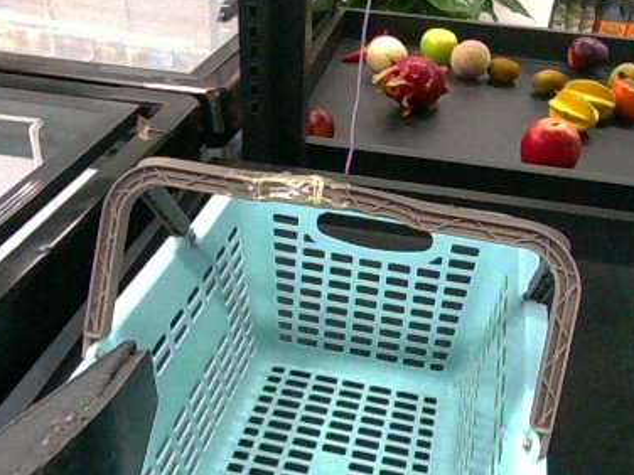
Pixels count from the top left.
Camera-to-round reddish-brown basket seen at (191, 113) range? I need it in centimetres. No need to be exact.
Not in frame
